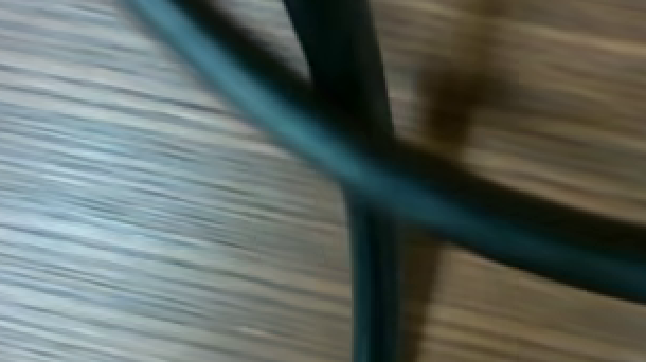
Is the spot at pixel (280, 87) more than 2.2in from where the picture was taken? Yes.
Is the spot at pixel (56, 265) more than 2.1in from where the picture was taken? Yes.
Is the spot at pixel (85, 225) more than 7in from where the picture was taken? No.
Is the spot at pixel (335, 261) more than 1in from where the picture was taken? Yes.
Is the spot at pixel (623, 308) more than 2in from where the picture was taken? Yes.
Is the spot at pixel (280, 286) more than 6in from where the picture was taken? No.
